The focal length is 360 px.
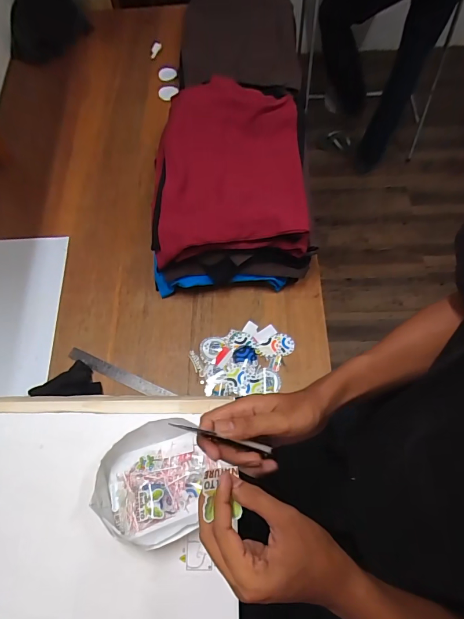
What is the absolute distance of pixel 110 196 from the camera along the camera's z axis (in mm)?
1018

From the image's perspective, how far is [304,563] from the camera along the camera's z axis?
0.25 m

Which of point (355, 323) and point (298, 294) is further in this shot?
point (355, 323)

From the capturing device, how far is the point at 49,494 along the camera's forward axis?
0.49 meters

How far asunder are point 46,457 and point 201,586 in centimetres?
30.0

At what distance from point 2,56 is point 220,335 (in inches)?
51.41

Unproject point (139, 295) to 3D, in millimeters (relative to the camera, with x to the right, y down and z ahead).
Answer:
(-216, -19, 859)

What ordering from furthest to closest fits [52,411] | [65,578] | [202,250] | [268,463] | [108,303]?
[108,303] > [202,250] > [52,411] > [65,578] > [268,463]

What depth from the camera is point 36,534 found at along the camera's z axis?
461 mm

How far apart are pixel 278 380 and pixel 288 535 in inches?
19.22

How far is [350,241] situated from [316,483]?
1670mm

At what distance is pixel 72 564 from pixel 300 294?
677 millimetres

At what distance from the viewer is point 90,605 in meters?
0.41

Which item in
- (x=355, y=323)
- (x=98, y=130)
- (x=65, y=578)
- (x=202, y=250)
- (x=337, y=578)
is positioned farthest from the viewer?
(x=355, y=323)

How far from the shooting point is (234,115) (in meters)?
1.02

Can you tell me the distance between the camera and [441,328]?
1.365 feet

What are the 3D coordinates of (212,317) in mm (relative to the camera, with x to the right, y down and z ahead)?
(-44, 31, 833)

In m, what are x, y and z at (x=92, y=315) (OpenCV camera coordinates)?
(-0.319, 0.026, 0.837)

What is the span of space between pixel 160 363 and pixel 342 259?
1.37 metres

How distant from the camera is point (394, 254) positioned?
1.94 m

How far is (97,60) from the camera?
4.248ft

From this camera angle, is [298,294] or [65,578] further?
[298,294]

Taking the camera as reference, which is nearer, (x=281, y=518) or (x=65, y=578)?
(x=281, y=518)
